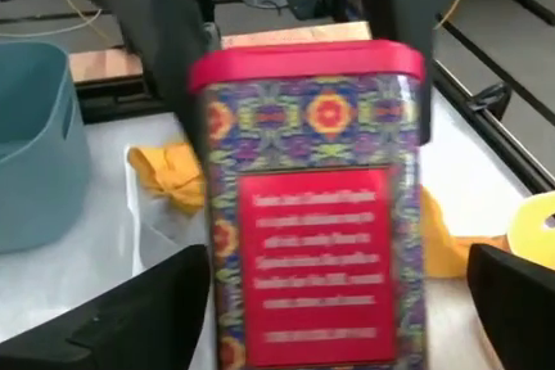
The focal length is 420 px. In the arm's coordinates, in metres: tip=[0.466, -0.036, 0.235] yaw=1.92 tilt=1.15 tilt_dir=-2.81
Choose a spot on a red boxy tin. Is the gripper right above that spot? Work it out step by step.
Red boxy tin: at (310, 104)
Spot straight below the gripper: (342, 261)
Error right in the image ≈ -0.010 m
Error up in the image ≈ 0.004 m
Image right, in the arm's axes = (cos(yaw), sin(yaw)) = (cos(1.92), sin(1.92)) = (-0.342, 0.940)
Image up, in the arm's axes = (-sin(yaw), cos(yaw)) = (-0.940, -0.342)
Move = error right * image right + error up * image up = -0.010 * (-0.342, 0.940) + 0.004 * (-0.940, -0.342) = (0.000, -0.011) m
Target = tip + move = (0.466, -0.036) + (0.000, -0.011) = (0.466, -0.047) m
Length of the move = sqrt(0.000^2 + (-0.011)^2) = 0.011 m
Lined up (within 0.02 m)? 0.011 < 0.02, so yes
